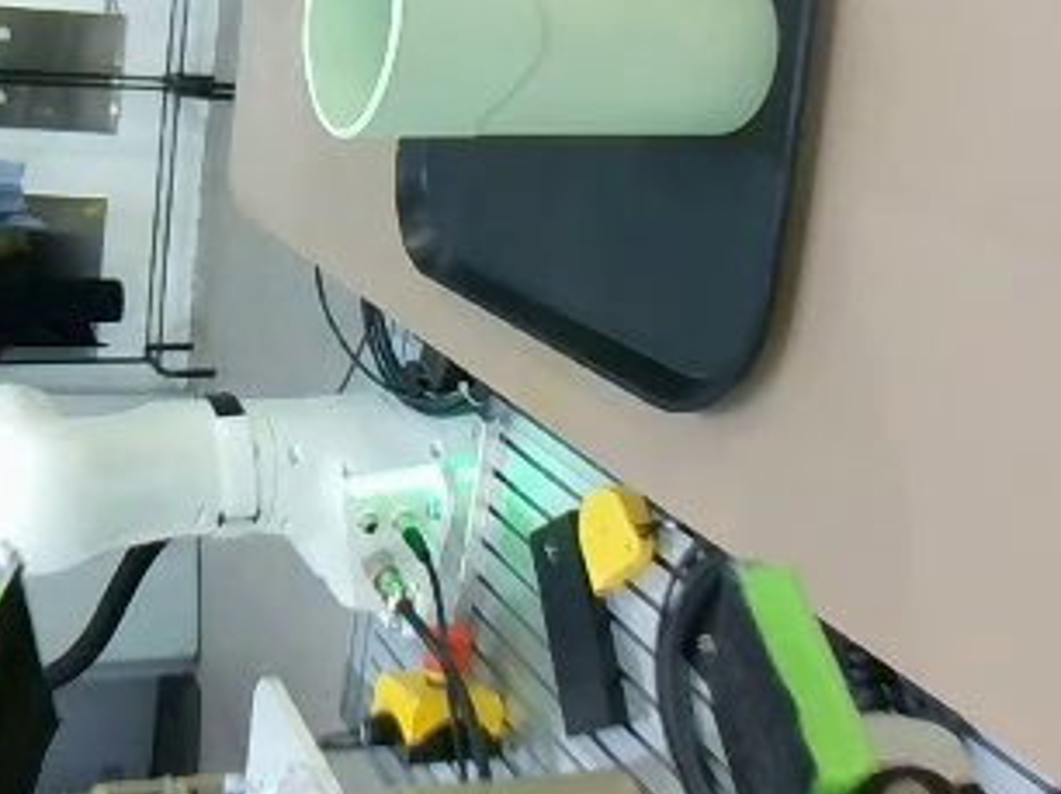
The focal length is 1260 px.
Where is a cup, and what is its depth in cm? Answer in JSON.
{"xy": [459, 19], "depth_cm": 38.5}
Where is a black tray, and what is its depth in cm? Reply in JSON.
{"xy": [629, 251], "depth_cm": 53.5}
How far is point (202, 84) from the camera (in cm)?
438.5
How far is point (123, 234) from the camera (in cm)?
438.2
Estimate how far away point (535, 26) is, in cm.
39.8
